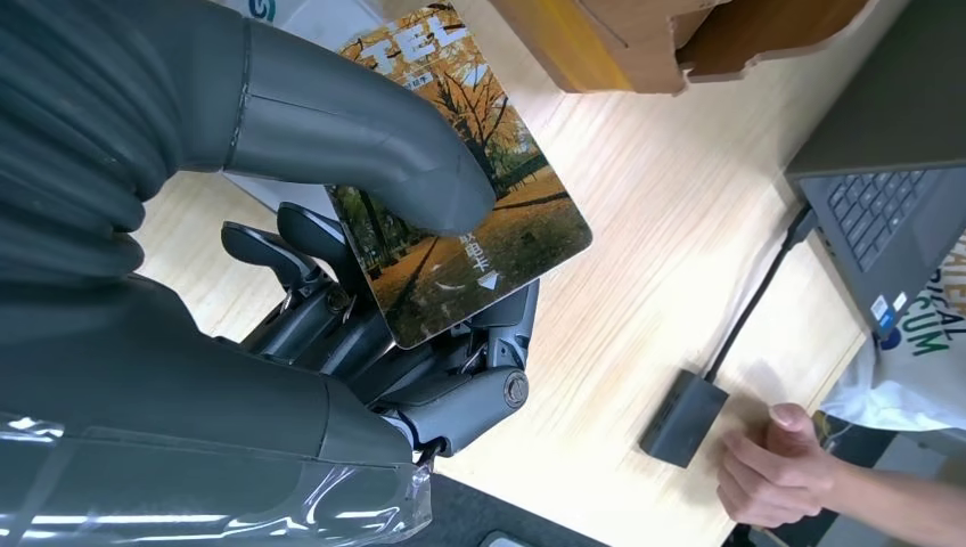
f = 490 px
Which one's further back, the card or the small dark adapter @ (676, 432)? the small dark adapter
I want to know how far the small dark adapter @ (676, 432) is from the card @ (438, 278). 310mm
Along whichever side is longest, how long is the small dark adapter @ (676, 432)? 69mm
